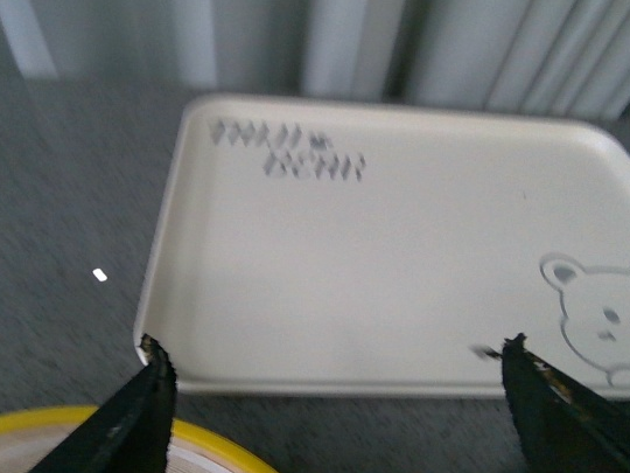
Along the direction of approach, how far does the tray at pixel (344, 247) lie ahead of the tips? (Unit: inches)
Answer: 8.1 in.
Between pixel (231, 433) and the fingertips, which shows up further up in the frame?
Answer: The fingertips.
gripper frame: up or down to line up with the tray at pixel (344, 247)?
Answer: Down.
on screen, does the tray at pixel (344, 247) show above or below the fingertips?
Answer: Above.
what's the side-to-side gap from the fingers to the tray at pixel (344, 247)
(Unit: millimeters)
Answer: Right 29 mm.
